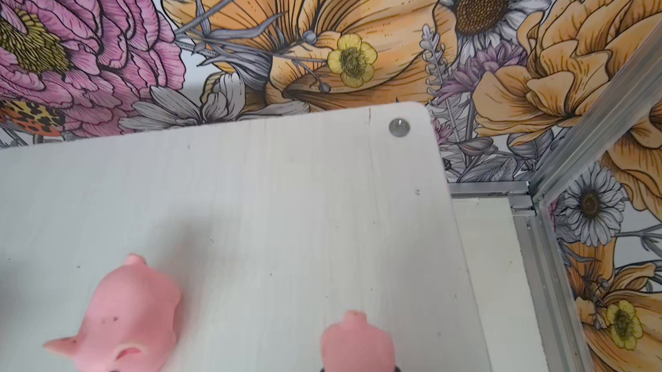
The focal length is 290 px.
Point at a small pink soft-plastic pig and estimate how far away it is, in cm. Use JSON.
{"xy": [122, 345], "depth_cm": 10.5}
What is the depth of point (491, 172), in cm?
55.4
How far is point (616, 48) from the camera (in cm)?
33.9
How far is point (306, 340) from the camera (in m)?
0.127
